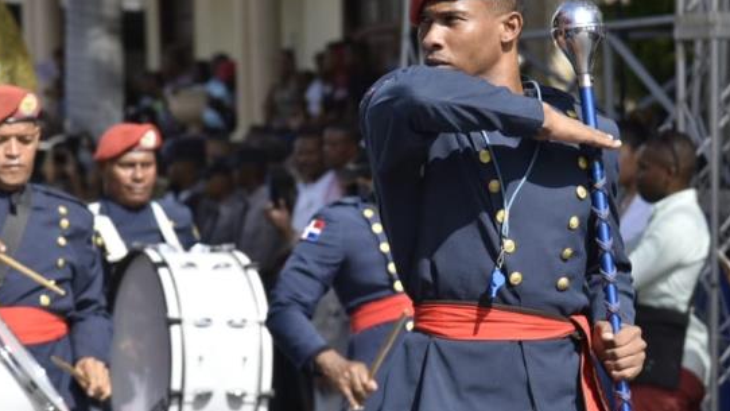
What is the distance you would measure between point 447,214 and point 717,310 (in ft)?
23.5

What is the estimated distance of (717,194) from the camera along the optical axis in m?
16.1

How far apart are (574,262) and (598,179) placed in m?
0.21

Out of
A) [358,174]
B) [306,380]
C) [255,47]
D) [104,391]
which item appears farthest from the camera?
[255,47]

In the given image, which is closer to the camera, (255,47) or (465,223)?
(465,223)

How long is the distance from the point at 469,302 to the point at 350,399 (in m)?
3.09

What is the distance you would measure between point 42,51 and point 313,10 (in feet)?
22.4

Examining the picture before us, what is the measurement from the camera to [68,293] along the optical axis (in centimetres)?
1409

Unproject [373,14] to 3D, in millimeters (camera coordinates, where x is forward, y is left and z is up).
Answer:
(35019, -80, 1755)

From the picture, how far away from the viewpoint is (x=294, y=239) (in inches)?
831

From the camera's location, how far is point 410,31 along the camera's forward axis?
19.9m

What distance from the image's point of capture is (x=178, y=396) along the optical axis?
1458 cm

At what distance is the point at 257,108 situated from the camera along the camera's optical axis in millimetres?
35274

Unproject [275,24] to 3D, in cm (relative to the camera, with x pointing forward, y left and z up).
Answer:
(3496, 82, 165)

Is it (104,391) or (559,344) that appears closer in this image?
(559,344)

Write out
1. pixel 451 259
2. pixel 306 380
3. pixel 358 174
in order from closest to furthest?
pixel 451 259 → pixel 358 174 → pixel 306 380

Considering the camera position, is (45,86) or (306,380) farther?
(45,86)

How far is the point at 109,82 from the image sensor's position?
25.5 m

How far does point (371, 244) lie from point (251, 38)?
21.0m

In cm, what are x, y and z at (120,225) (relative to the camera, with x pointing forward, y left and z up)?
(1692, 108, -9)

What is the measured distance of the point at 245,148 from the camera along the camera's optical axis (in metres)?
24.6

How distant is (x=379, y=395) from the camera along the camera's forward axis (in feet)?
45.7

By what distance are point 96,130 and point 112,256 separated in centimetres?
916
